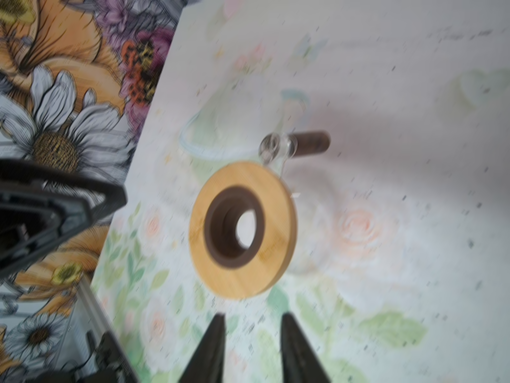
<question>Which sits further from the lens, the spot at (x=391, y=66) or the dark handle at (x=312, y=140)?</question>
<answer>the spot at (x=391, y=66)</answer>
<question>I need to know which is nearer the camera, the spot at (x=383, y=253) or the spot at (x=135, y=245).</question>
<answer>the spot at (x=383, y=253)</answer>
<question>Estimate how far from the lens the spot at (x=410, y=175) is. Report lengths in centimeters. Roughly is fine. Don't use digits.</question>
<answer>twenty-one centimetres</answer>
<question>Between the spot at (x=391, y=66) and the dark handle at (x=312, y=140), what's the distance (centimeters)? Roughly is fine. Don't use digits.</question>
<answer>thirteen centimetres</answer>
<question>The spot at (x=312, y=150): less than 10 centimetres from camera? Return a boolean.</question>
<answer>false</answer>
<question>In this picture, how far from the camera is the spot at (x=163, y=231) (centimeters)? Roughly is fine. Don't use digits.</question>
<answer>forty-one centimetres</answer>
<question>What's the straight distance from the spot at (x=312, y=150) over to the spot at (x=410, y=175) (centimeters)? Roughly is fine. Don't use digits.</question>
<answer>ten centimetres</answer>
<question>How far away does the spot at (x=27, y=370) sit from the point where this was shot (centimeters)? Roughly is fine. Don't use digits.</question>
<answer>fifty-four centimetres</answer>
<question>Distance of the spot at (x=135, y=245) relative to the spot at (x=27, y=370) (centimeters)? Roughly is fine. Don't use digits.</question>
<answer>forty-nine centimetres</answer>
